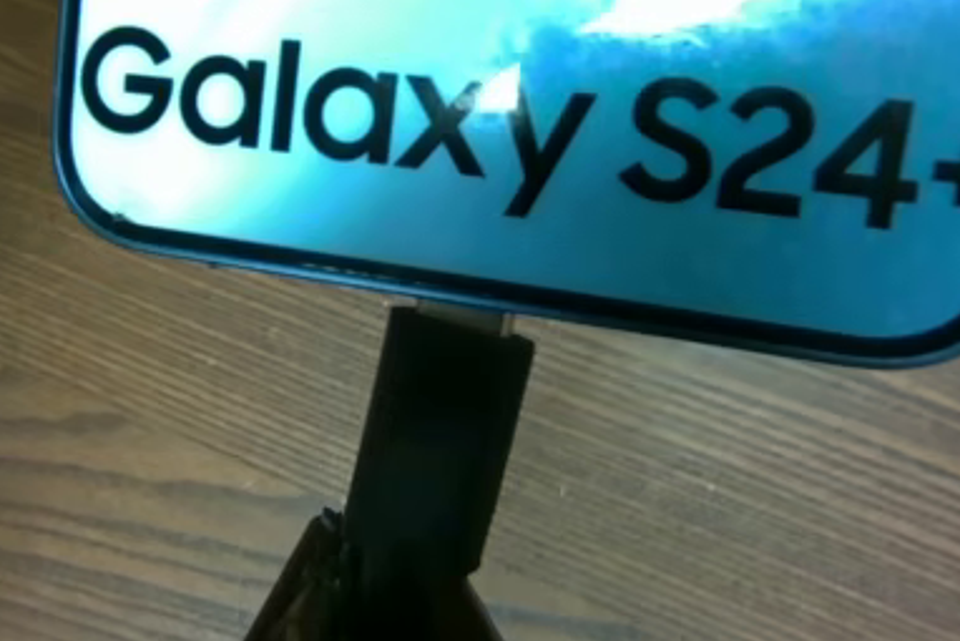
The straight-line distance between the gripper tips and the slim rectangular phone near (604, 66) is 6.2 cm.
